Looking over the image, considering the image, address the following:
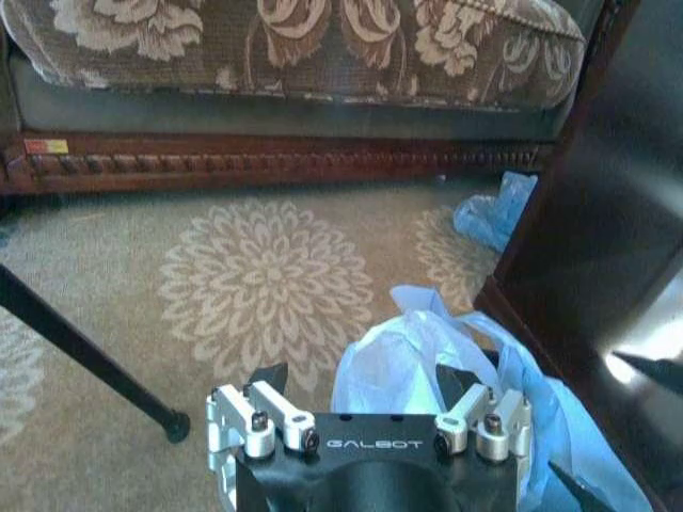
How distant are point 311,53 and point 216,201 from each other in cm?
38.1

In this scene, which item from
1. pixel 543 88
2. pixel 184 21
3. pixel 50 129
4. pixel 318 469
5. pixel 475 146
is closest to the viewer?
pixel 318 469

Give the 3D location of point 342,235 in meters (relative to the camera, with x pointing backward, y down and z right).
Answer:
(-0.899, -0.049, -0.012)

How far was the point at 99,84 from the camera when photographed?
0.53m

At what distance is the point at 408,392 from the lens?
249mm

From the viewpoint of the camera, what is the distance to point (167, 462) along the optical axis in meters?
0.49

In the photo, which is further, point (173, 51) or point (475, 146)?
point (475, 146)

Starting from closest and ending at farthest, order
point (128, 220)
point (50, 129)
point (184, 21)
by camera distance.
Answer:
1. point (184, 21)
2. point (50, 129)
3. point (128, 220)

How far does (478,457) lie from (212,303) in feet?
2.07

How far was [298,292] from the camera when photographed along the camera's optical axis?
2.434ft

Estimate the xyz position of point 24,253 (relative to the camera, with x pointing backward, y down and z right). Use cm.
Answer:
(-63.6, -0.9, -59.4)

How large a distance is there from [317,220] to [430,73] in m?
0.38

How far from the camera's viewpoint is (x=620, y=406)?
59.2 cm

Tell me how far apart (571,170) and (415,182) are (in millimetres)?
552

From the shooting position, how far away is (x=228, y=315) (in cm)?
66.4

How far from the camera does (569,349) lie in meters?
0.66

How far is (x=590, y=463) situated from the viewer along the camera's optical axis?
30.9cm

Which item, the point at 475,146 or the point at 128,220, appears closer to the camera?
the point at 128,220

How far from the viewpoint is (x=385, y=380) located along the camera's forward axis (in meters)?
0.24

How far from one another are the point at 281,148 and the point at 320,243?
0.19 m

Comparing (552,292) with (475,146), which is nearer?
(552,292)

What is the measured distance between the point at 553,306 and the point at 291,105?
622 mm

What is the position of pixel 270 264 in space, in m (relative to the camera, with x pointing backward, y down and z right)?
(-0.772, 0.006, -0.169)
